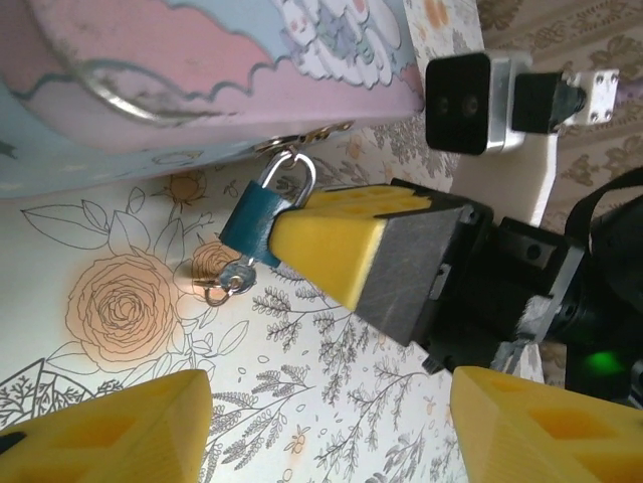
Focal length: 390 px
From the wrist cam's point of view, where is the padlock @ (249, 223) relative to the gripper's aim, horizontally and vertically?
Slide 2.8 cm to the left and 1.9 cm up.
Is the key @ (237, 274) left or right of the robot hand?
For the key @ (237, 274), it's left.
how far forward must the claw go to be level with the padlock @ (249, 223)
5.4 cm.
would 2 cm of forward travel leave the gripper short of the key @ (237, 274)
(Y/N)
Y.
